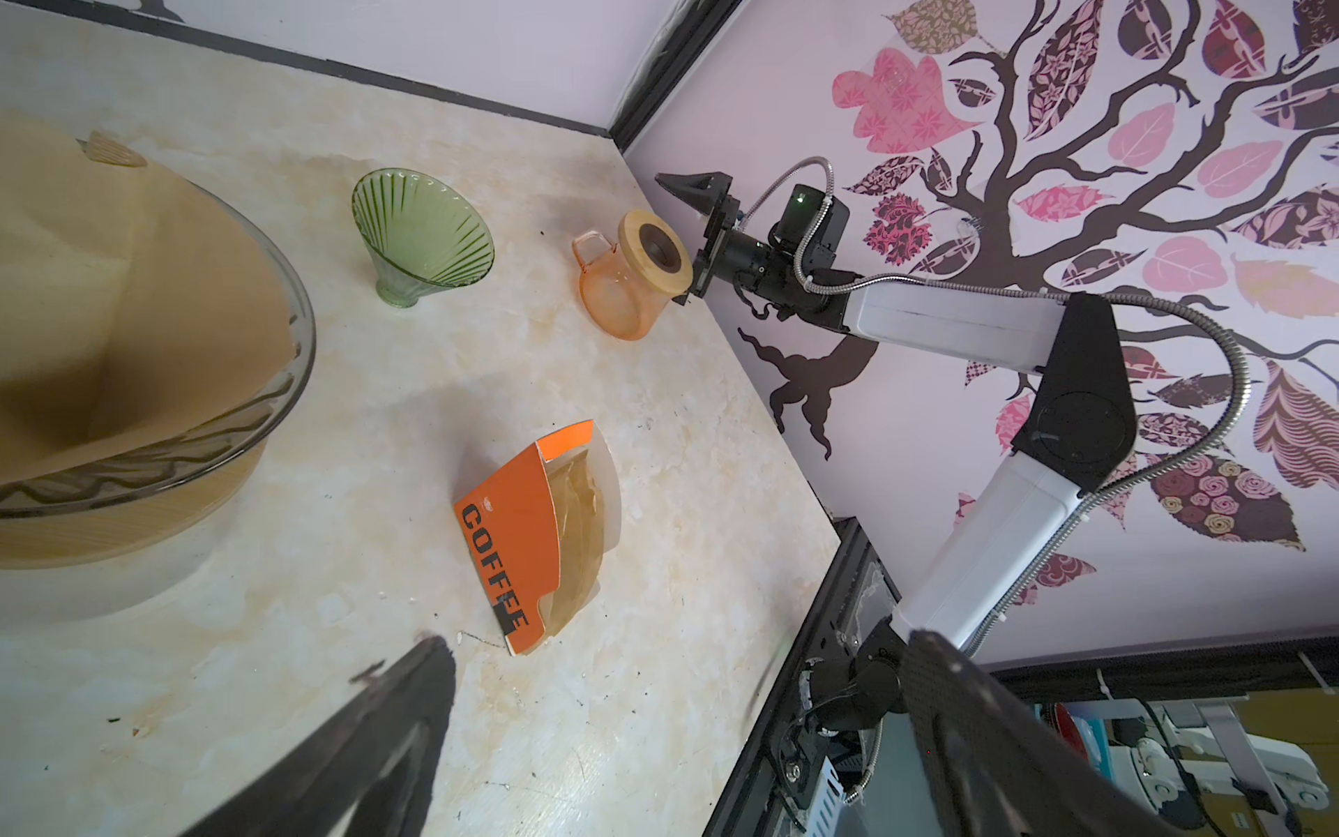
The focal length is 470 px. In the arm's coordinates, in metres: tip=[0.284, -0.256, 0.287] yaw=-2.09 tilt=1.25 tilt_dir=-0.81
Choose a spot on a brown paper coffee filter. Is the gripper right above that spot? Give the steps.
Brown paper coffee filter: pixel (146, 338)
Going straight down, the gripper lands at: (347, 755)
Error right in the picture ≈ -0.133 m
Error up in the picture ≈ 0.100 m
Picture right, in the arm's axes = (cos(yaw), sin(yaw)) = (cos(-2.09), sin(-2.09)) = (-0.496, -0.868)
Picture up, in the arm's axes = (-sin(yaw), cos(yaw)) = (0.868, -0.496)
Move = error right × picture right + error up × picture up = -0.133 × (-0.496, -0.868) + 0.100 × (0.868, -0.496) = (0.153, 0.066) m
Target = tip + move = (0.284, -0.256) + (0.153, 0.066) = (0.437, -0.190) m
Length of the move = √(0.153² + 0.066²) = 0.167 m
Lined up (within 0.02 m)? 0.167 ≥ 0.02, so no
